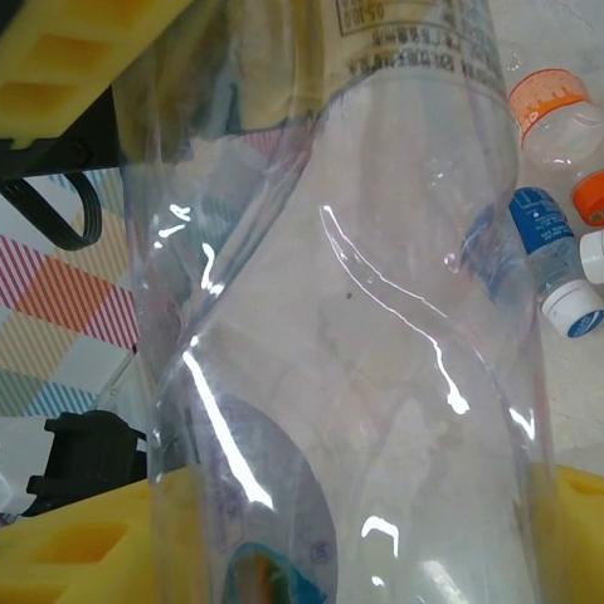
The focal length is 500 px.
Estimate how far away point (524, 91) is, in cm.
33.6
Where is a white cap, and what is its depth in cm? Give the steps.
Position in the image: (575, 311)
Endpoints: (553, 326), (596, 293)
Size in pixels = √((596 − 553)² + (326 − 293)²) = 54 px
True size ≈ 2.9 cm
Distance = focal length × true size / size in pixels = 500 × 2.9 / 54 = 26.9 cm
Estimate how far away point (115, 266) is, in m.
0.654
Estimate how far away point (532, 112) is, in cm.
32.5
